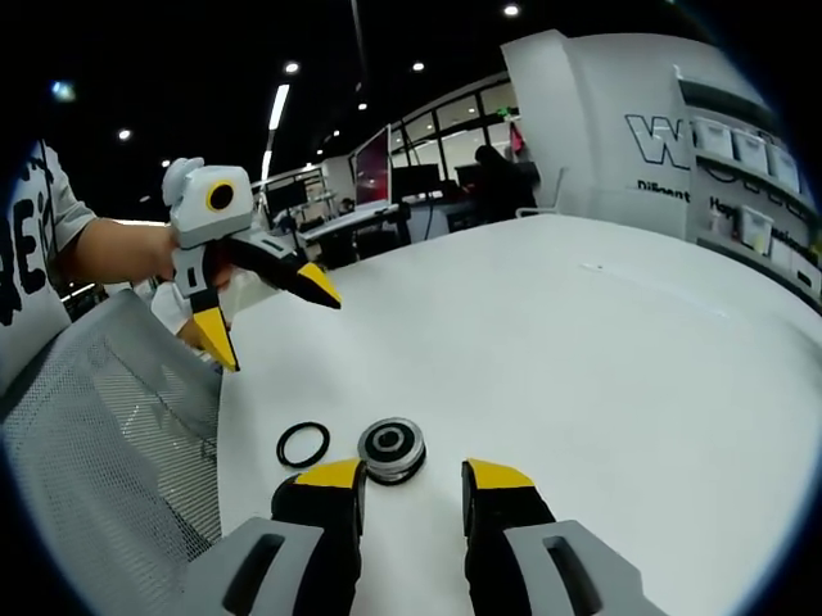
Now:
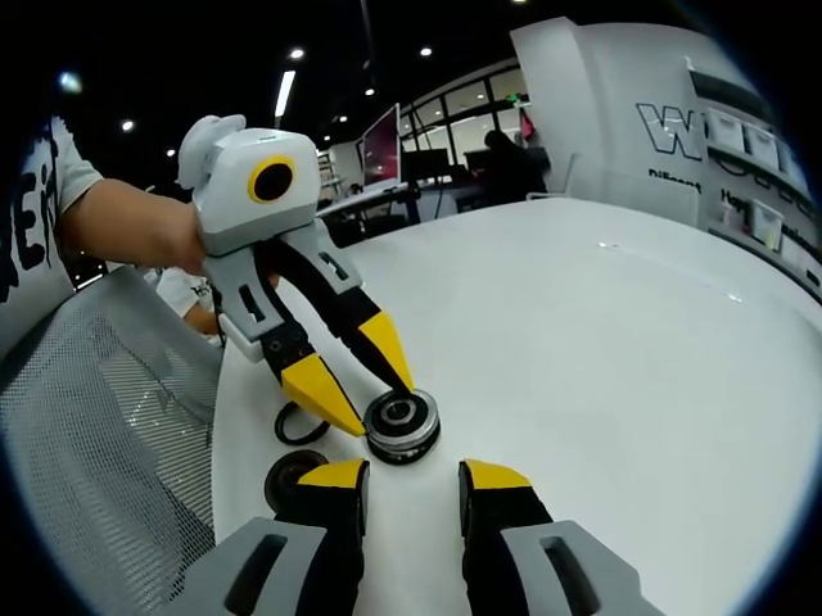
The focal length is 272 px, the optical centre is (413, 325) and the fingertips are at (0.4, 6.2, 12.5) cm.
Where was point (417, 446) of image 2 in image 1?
[406, 469]
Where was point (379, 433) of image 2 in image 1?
[371, 458]
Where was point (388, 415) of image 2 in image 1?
[379, 442]
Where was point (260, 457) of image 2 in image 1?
[264, 477]
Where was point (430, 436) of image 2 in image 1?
[418, 461]
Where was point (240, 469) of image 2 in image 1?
[246, 487]
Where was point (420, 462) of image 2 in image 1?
[409, 483]
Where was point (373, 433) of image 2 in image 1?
[365, 457]
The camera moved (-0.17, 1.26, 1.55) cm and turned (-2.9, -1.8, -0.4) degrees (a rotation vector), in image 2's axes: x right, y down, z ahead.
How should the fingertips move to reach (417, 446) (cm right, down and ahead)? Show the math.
Match in image 1: (406, 469)
Lens distortion: small
Without the rotation = (406, 469) rotated by (2.9, 1.8, 0.4) degrees = (414, 452)
Parallax in y = 452 - 446 = 6 px, too small to triangulate
Estimated depth ≈ 13.0 cm
Right of the camera ≈ 0.2 cm
Down from the camera ≈ 6.2 cm
From the fingertips = (right, down, depth) - fingertips = (0.2, 6.2, 13.0) - (0.4, 6.2, 12.5) = (-0.2, 0.0, 0.5) cm
Between the fingers? yes
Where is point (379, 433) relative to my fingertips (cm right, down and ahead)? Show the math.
Match in image 1: (371, 458)
Lens distortion: small
Without the rotation = (371, 458) rotated by (2.9, 1.8, 0.4) degrees = (380, 441)
Parallax in y = 441 - 433 = 8 px, too small to triangulate
Estimated depth ≈ 13.5 cm
Right of the camera ≈ -1.8 cm
Down from the camera ≈ 5.7 cm
From the fingertips = (right, down, depth) - fingertips = (-1.8, 5.7, 13.5) - (0.4, 6.2, 12.5) = (-2.2, -0.5, 1.0) cm
Between the fingers? maybe
